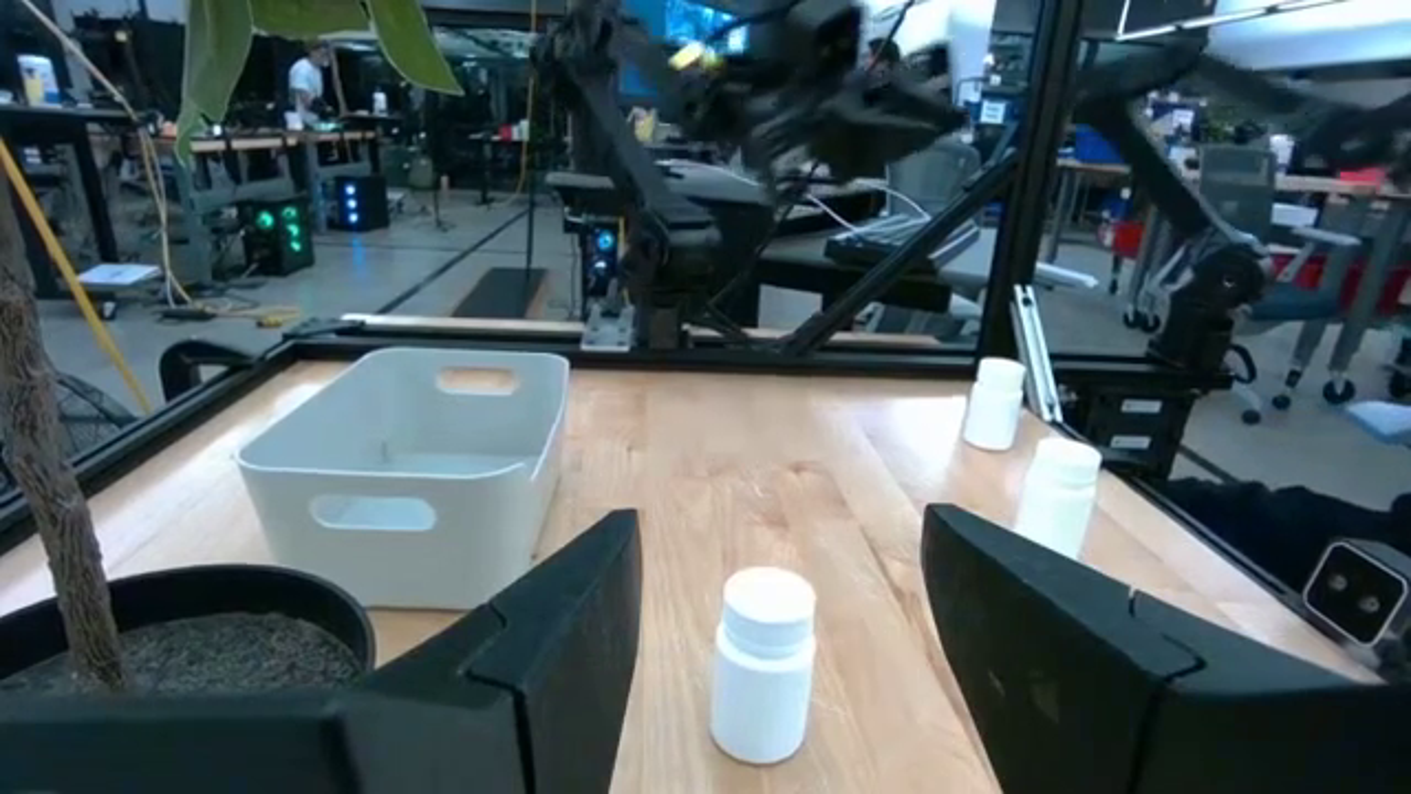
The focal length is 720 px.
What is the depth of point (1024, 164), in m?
0.709
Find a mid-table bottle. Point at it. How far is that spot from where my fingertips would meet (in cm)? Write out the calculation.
Where the fingertips would meet: at (777, 531), depth: about 11.0 cm
Mid-table bottle: at (766, 664), depth: about 27.8 cm
Forward = object depth - fingertip depth = 27.8 - 11.0 = 16.8 cm
Right of the fingertips: about 1.1 cm
Down from the fingertips: about 8.2 cm
Straight-line distance = sqrt(forward^2 + right^2 + down^2) = sqrt(16.8^2 + 1.1^2 + 8.2^2) = 18.7 cm
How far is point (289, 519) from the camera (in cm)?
34.5
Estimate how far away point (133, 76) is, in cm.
357.0
